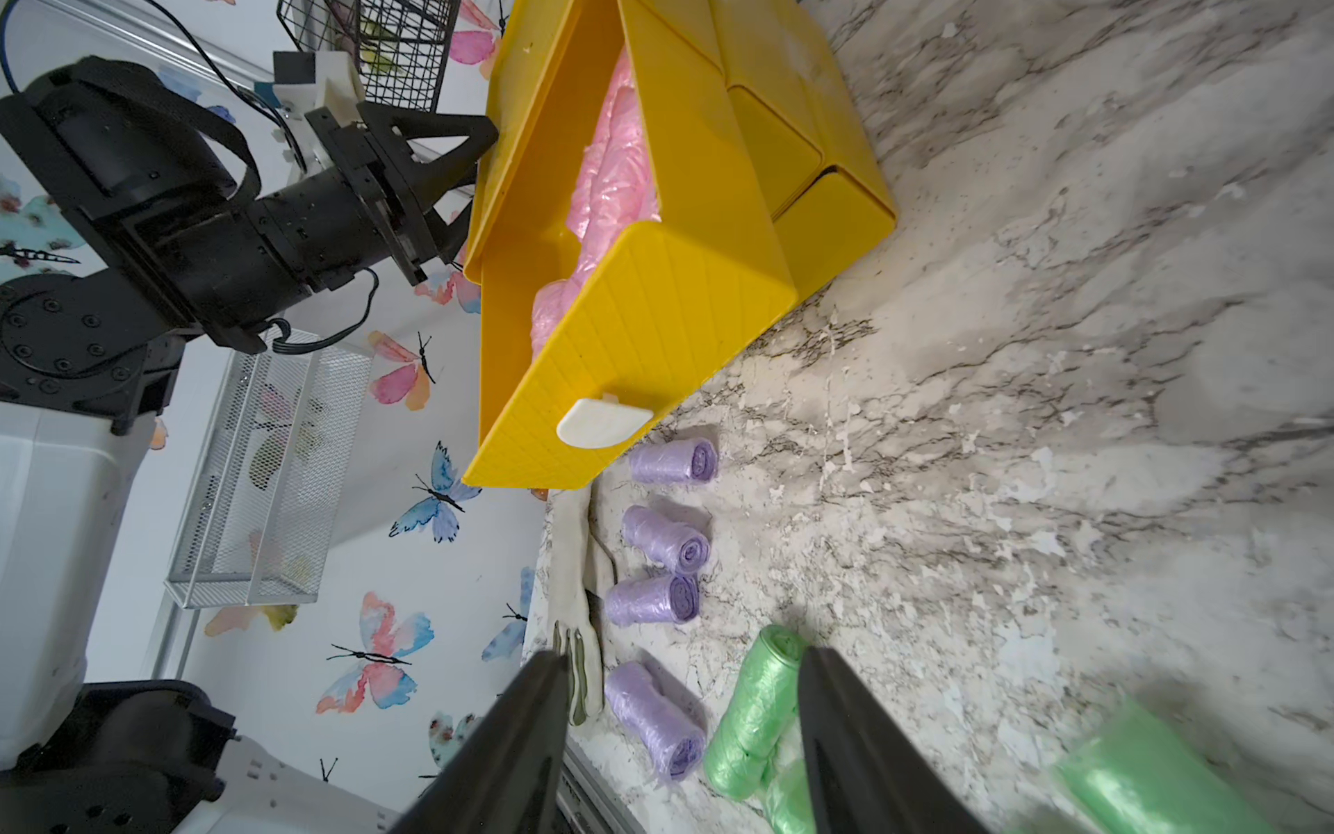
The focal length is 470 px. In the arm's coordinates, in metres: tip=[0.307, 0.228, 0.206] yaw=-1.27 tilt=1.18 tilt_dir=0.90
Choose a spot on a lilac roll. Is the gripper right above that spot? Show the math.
Lilac roll: pixel (669, 540)
Going straight down, the gripper lands at: (1046, 656)
Error right in the picture ~ -0.237 m
Error up in the picture ~ 0.073 m
Picture right, in the arm's axes = (cos(yaw), sin(yaw)) = (cos(-1.27), sin(-1.27)) = (0.296, -0.955)
Picture up, in the arm's axes = (-sin(yaw), cos(yaw)) = (0.955, 0.296)
Move = error right * picture right + error up * picture up = -0.237 * (0.296, -0.955) + 0.073 * (0.955, 0.296) = (0.000, 0.248) m
Goal = tip + move = (0.307, 0.228) + (0.000, 0.248) = (0.307, 0.476) m
Length of the move = sqrt(0.000**2 + 0.248**2) = 0.248 m
Lined up (within 0.02 m)? 0.248 >= 0.02, so no
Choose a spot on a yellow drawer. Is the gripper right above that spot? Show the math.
Yellow drawer: pixel (688, 290)
Going straight down, the gripper lands at: (1046, 656)
Error right in the picture ~ -0.010 m
Error up in the picture ~ 0.102 m
Picture right, in the arm's axes = (cos(yaw), sin(yaw)) = (cos(-1.27), sin(-1.27)) = (0.296, -0.955)
Picture up, in the arm's axes = (-sin(yaw), cos(yaw)) = (0.955, 0.296)
Move = error right * picture right + error up * picture up = -0.010 * (0.296, -0.955) + 0.102 * (0.955, 0.296) = (0.094, 0.040) m
Goal = tip + move = (0.307, 0.228) + (0.094, 0.040) = (0.401, 0.268) m
Length of the move = sqrt(0.094**2 + 0.040**2) = 0.102 m
Lined up (within 0.02 m)? 0.102 >= 0.02, so no
